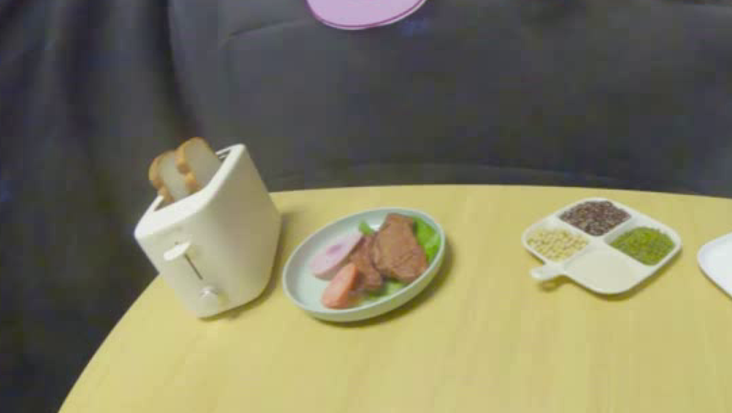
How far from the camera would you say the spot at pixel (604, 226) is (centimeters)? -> ~50 cm.
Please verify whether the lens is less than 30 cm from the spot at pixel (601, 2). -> No.
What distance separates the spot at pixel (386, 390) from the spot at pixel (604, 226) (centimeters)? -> ~35 cm.
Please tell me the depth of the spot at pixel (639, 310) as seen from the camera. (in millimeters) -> ~369 mm.
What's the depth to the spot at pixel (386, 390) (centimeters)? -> ~38 cm.
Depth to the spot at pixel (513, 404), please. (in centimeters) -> ~32 cm.
